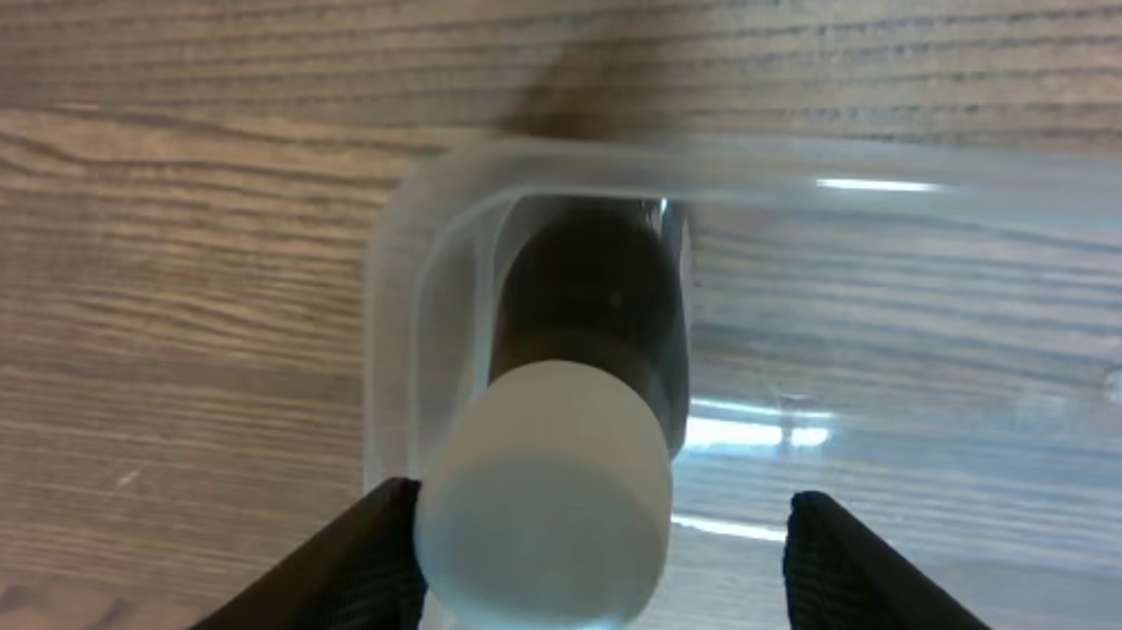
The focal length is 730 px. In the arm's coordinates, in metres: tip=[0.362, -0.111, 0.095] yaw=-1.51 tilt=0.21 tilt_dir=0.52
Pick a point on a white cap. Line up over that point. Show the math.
White cap: pixel (557, 496)
Going straight down, the gripper lands at: (596, 519)
Error right in the image ≈ -0.003 m
Error up in the image ≈ 0.014 m
Image right, in the arm's axes = (cos(yaw), sin(yaw)) = (cos(-1.51), sin(-1.51)) = (0.061, -0.998)
Image up, in the arm's axes = (-sin(yaw), cos(yaw)) = (0.998, 0.061)
Move = error right × image right + error up × image up = -0.003 × (0.061, -0.998) + 0.014 × (0.998, 0.061) = (0.014, 0.004) m
Goal = tip + move = (0.362, -0.111) + (0.014, 0.004) = (0.376, -0.107) m
Distance to move = √(0.014² + 0.004²) = 0.015 m
Lined up before the move (within 0.02 m)? 0.015 < 0.02, so yes
